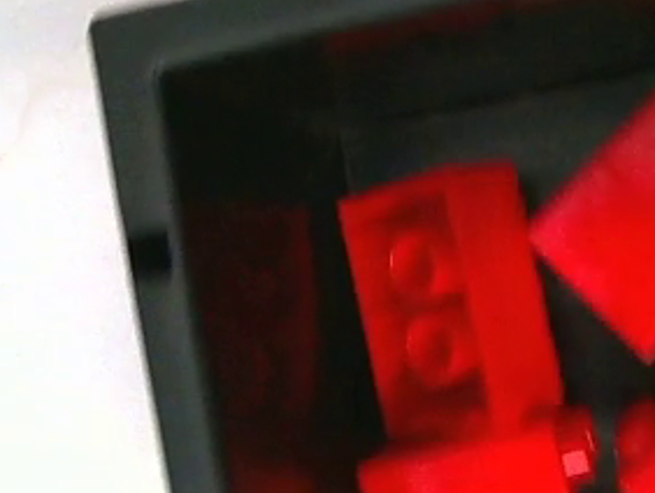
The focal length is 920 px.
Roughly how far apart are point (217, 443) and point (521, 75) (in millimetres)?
88

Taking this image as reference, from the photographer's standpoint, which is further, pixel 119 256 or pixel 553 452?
pixel 119 256

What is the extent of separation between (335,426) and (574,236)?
5.7cm

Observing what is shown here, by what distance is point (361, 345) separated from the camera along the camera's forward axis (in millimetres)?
194

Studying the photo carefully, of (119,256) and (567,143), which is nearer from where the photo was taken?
(567,143)

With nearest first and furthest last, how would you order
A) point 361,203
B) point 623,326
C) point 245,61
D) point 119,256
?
point 245,61
point 623,326
point 361,203
point 119,256

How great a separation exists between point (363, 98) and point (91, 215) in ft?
0.282

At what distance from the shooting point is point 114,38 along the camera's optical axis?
0.448 ft

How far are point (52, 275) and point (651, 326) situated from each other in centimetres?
14.6

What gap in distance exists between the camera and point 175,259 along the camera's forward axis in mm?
134

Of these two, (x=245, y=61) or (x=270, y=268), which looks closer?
(x=245, y=61)

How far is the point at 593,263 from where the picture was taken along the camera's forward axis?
15.7cm

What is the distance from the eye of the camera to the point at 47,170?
0.764ft

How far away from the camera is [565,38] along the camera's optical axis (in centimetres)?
14.6

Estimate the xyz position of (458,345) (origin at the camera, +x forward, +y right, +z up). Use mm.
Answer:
(173, 25, -19)

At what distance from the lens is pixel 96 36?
138mm

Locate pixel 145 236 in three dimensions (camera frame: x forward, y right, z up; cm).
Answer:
(13.5, -2.5, 0.1)

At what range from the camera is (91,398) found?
0.231m

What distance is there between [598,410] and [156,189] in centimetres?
10.5

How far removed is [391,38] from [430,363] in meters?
0.067

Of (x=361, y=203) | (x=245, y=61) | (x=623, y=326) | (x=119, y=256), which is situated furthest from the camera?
(x=119, y=256)

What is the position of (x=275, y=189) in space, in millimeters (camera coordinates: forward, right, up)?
(166, -9, 10)

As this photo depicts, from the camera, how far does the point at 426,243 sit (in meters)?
0.176
